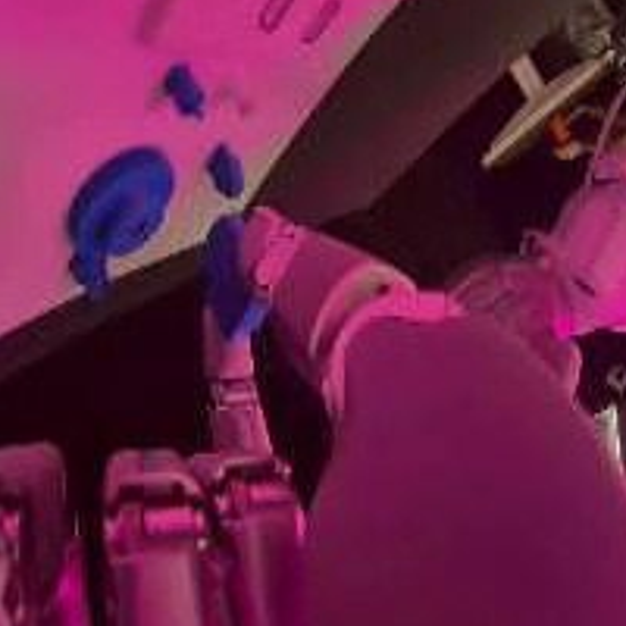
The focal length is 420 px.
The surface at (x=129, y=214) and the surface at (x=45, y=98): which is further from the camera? surface at (x=129, y=214)
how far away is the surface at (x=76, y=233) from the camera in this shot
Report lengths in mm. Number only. 195
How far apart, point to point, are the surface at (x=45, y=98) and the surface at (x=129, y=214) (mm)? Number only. 75
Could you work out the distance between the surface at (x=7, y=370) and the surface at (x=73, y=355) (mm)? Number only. 60
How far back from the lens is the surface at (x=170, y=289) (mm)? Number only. 409
